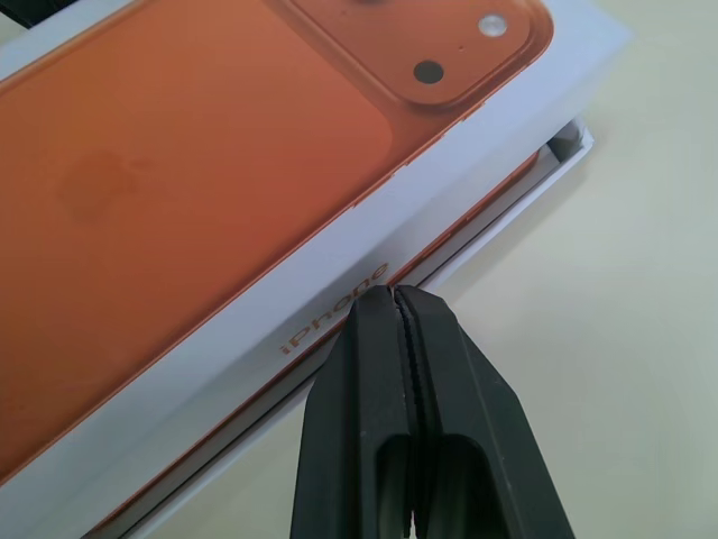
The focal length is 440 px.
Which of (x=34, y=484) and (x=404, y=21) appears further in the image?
(x=404, y=21)

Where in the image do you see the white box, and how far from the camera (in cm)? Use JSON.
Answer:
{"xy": [527, 185], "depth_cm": 12.2}

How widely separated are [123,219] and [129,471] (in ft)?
0.163

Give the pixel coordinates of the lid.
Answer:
[224, 212]

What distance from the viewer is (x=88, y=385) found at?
0.080 metres

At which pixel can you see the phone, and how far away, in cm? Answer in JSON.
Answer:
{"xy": [494, 197], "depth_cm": 11.7}

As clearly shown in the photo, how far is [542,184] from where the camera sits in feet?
0.396

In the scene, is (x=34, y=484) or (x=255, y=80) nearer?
(x=34, y=484)

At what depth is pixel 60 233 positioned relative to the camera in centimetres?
9.1

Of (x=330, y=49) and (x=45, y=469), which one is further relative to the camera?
(x=330, y=49)

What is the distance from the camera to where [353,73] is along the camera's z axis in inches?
3.95

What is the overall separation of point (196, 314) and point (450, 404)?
5.0cm

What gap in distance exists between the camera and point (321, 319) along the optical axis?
0.309ft

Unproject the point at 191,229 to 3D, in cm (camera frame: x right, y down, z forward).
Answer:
(-3.3, -0.8, 9.1)

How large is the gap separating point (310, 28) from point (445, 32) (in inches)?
1.27

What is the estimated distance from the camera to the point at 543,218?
0.142 meters

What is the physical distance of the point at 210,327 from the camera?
0.083 meters

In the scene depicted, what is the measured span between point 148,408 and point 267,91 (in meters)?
0.071

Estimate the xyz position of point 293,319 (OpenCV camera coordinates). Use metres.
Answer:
(-0.012, 0.010, 0.087)

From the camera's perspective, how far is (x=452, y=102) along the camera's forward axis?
3.74 inches
